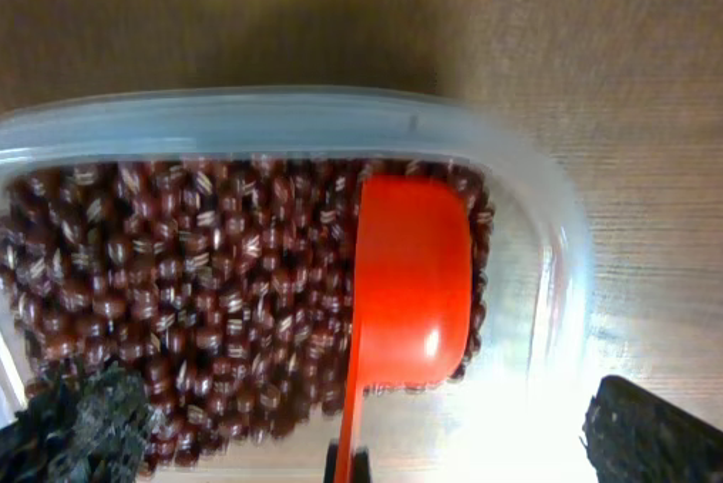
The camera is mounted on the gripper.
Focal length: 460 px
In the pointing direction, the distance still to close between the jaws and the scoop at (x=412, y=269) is 22 mm.
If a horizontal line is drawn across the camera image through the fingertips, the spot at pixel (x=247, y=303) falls above it.
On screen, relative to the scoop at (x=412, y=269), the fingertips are lower.
